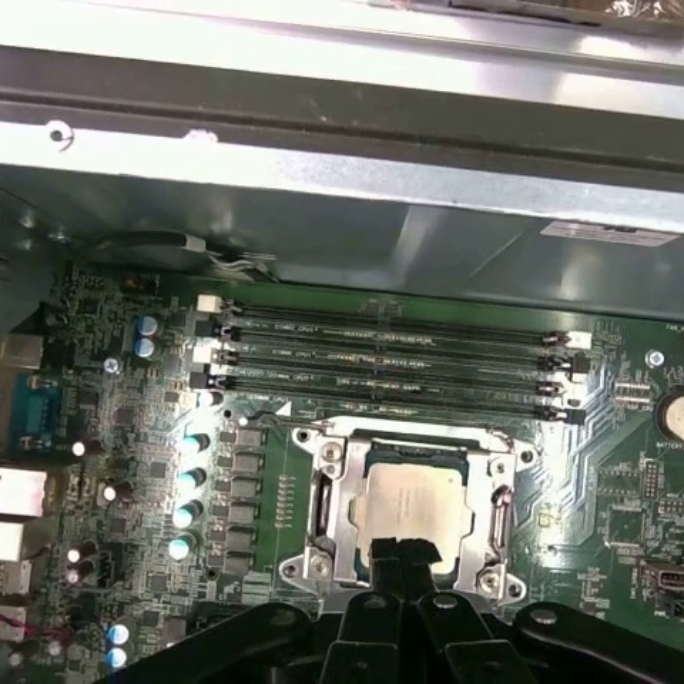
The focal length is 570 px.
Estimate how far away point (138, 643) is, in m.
0.229
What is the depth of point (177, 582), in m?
0.232
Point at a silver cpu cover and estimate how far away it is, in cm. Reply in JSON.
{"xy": [411, 498], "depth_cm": 22.8}
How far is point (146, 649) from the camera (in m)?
0.230
